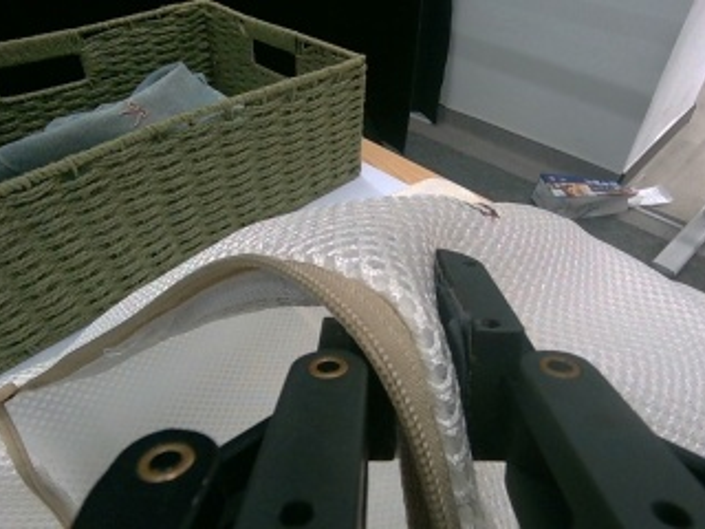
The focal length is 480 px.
Input: How far off is the spot at (53, 45) from the spot at (459, 27), in inches?
Output: 57.5
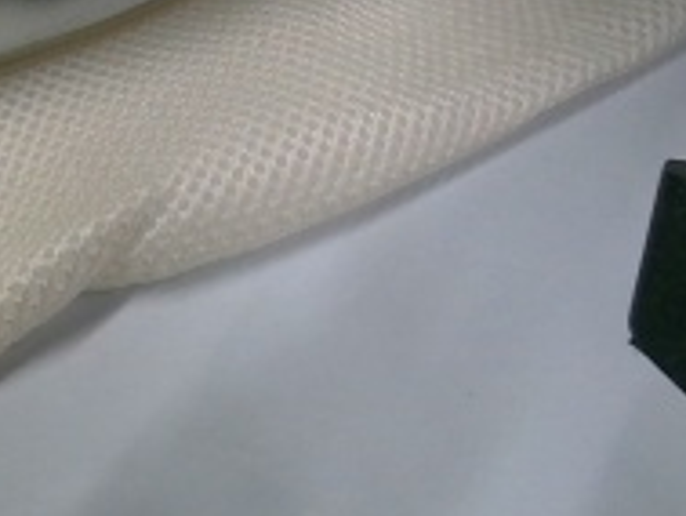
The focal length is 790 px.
Input: How far off is the spot at (223, 248) from the spot at (136, 430), in inches?
Output: 1.6
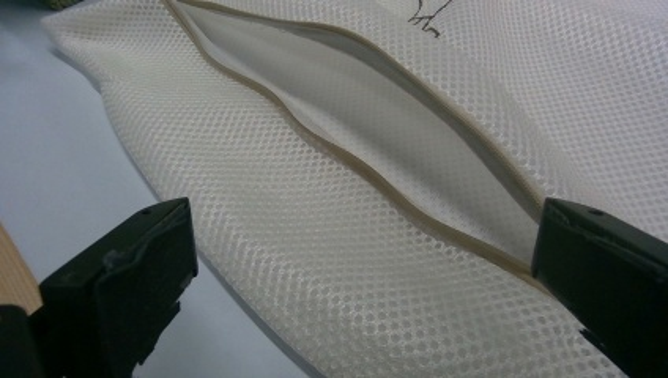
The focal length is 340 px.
Input: How far off is the spot at (411, 218) from the spot at (122, 68), in inches?
Output: 8.2
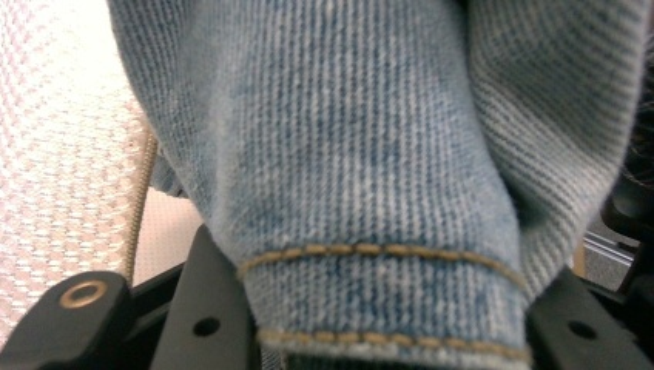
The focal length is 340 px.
Input: How far off is the spot at (164, 292) from the spot at (150, 50), in inches?
Output: 2.1
